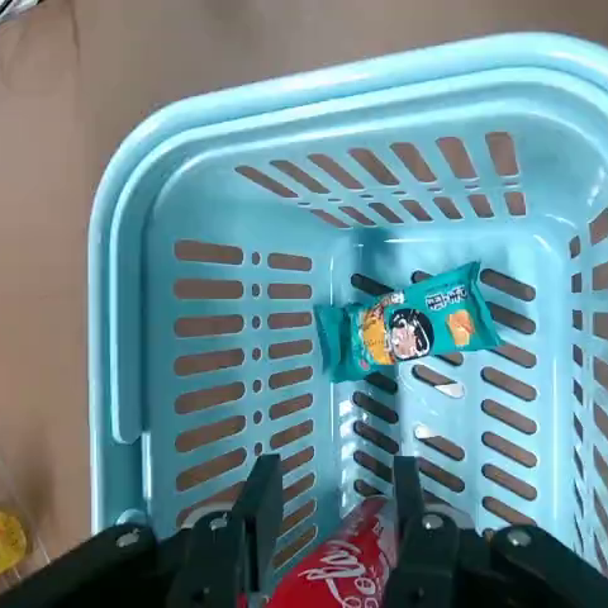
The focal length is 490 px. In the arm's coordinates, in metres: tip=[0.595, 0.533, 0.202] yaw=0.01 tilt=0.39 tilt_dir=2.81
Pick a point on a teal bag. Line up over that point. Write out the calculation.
Teal bag: at (437, 316)
Spot straight below the gripper: (457, 388)
Error right in the image ≈ -0.004 m
Error up in the image ≈ 0.050 m
Image right, in the arm's axes = (cos(yaw), sin(yaw)) = (cos(0.01), sin(0.01)) = (1.000, 0.010)
Image up, in the arm's axes = (-sin(yaw), cos(yaw)) = (-0.010, 1.000)
Move = error right × image right + error up × image up = -0.004 × (1.000, 0.010) + 0.050 × (-0.010, 1.000) = (-0.005, 0.050) m
New position = tip + move = (0.595, 0.533) + (-0.005, 0.050) = (0.590, 0.583) m
Distance to move = √((-0.005)² + 0.050²) = 0.050 m
Lined up already (within 0.02 m)? 0.050 ≥ 0.02, so no
